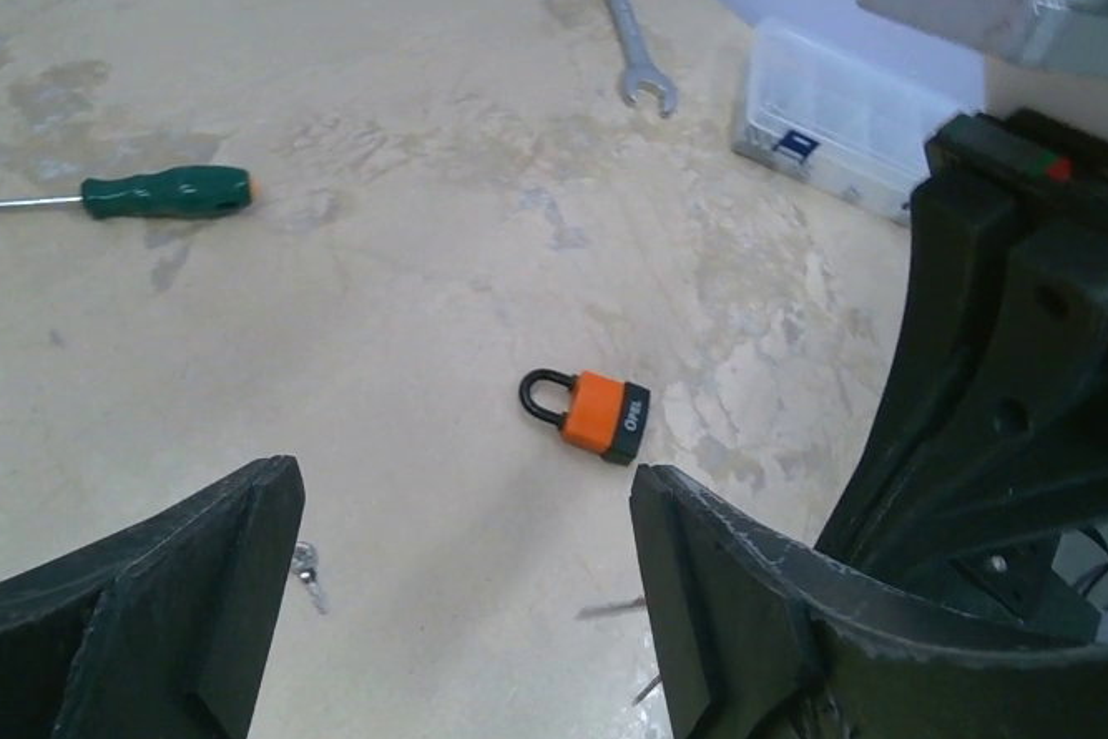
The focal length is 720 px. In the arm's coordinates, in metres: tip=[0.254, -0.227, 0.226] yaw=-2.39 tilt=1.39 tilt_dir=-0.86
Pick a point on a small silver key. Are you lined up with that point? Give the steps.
Small silver key: at (309, 577)
Going straight down, the gripper lands at: (365, 649)
Error right in the image ≈ -0.029 m
Error up in the image ≈ 0.029 m
Image right, in the arm's axes = (cos(yaw), sin(yaw)) = (cos(-2.39), sin(-2.39)) = (-0.731, -0.683)
Image up, in the arm's axes = (-sin(yaw), cos(yaw)) = (0.683, -0.731)
Move = error right * image right + error up * image up = -0.029 * (-0.731, -0.683) + 0.029 * (0.683, -0.731) = (0.041, -0.001) m
Goal = tip + move = (0.254, -0.227) + (0.041, -0.001) = (0.295, -0.228) m
Distance to move = sqrt(0.041^2 + (-0.001)^2) = 0.041 m
Lined up (within 0.02 m)? 0.041 >= 0.02, so no
